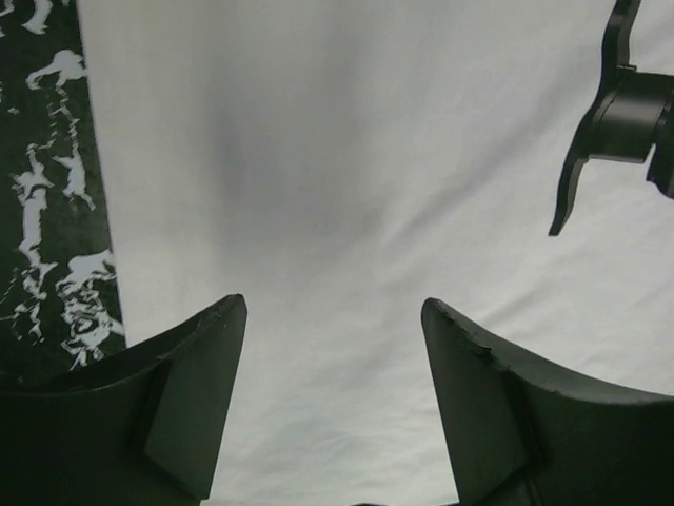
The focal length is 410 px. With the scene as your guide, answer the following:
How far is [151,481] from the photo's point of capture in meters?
0.079

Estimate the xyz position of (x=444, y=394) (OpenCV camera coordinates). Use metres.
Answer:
(0.030, 0.038, 0.114)

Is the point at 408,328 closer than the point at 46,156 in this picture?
No

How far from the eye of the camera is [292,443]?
0.789ft

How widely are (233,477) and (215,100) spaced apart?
0.212 meters

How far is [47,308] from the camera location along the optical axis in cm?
17.8

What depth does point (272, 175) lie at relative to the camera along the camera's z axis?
0.169 metres

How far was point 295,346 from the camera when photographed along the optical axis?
210mm

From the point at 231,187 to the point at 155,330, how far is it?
0.080 metres

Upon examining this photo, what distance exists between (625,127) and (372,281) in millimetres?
137

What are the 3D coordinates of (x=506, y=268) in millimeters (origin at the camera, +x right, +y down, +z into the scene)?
(86, 6, 211)

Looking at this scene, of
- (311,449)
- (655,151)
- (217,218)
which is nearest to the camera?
(217,218)

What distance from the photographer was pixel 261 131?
0.528ft

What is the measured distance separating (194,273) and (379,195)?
8.9 cm

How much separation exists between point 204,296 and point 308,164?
0.253ft

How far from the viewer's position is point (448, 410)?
0.362ft

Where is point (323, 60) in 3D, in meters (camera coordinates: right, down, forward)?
(-0.006, -0.074, 0.154)

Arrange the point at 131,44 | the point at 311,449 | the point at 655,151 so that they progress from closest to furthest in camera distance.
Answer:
1. the point at 131,44
2. the point at 655,151
3. the point at 311,449

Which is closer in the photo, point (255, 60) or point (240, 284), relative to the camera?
point (255, 60)

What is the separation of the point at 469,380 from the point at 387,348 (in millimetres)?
128

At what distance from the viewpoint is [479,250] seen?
20.3cm

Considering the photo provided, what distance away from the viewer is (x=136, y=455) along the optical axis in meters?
0.074

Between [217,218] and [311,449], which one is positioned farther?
[311,449]
